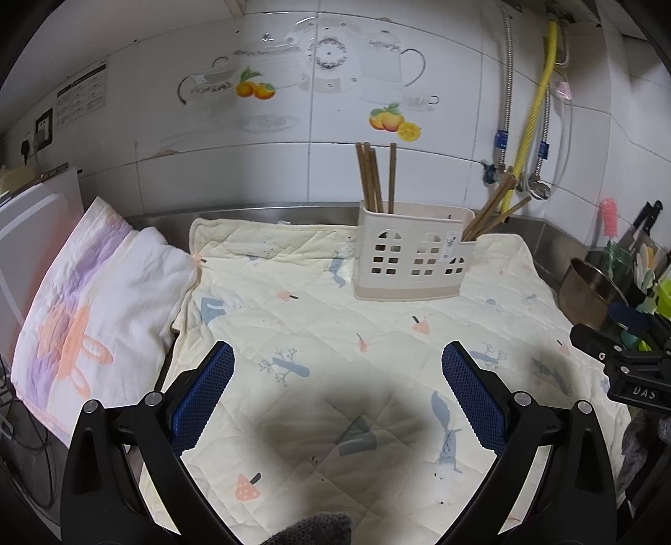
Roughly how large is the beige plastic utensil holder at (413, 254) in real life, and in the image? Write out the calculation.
Physical span ≈ 15.6 cm
Opposite edges: (411, 300), (419, 204)
Span in the image = √((419 - 411)² + (300 - 204)²) = 96 px
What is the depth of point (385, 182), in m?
0.457
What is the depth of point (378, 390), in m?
0.265
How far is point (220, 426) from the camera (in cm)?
20.7
